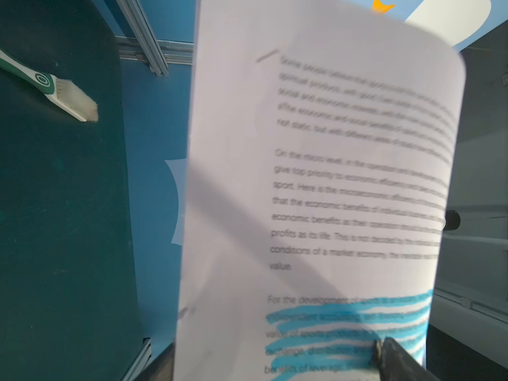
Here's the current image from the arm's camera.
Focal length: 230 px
In image space from the wrist cam, does the gripper go up or down toward the green-white handle near 35,76?
Options: up | down
up
For alignment with the green-white handle near 35,76, what lateral step should the arm take?
Options: right 29.9 centimeters | left 29.9 centimeters
left 29.9 centimeters
How much approach distance remains between the fingertips and the green-white handle near 35,76?
Options: 52.0 centimeters | 36.3 centimeters | 25.3 centimeters
25.3 centimeters
